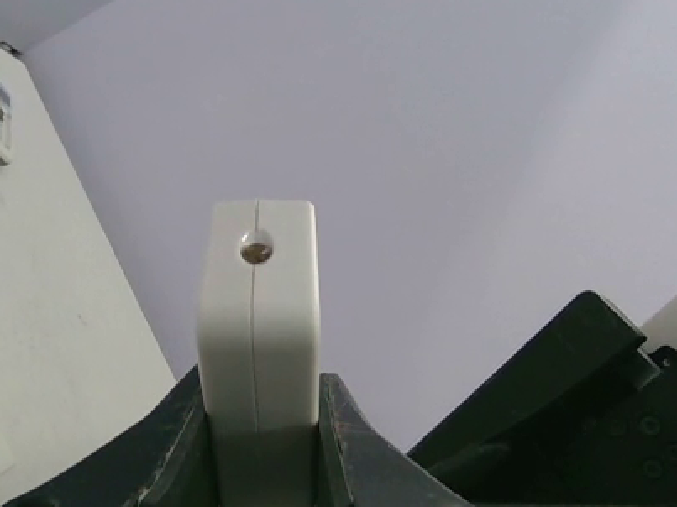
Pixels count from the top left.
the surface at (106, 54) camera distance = 909 millimeters
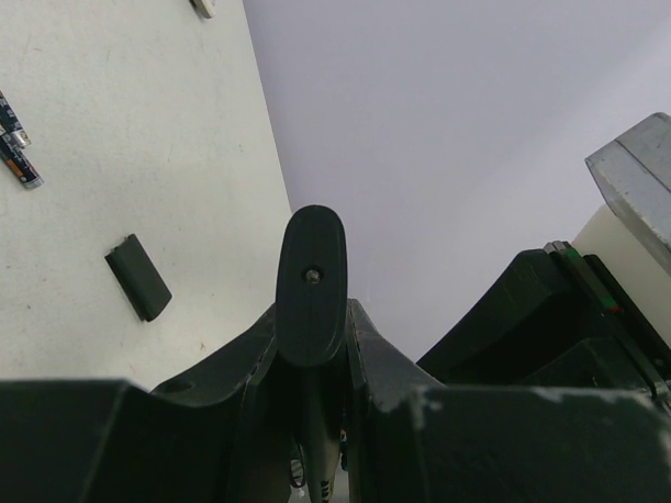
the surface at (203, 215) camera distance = 472 millimeters
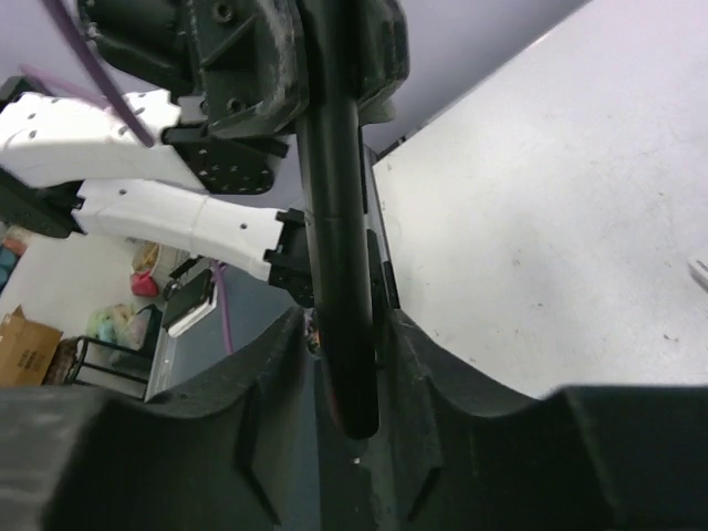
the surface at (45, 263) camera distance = 2549 millimeters
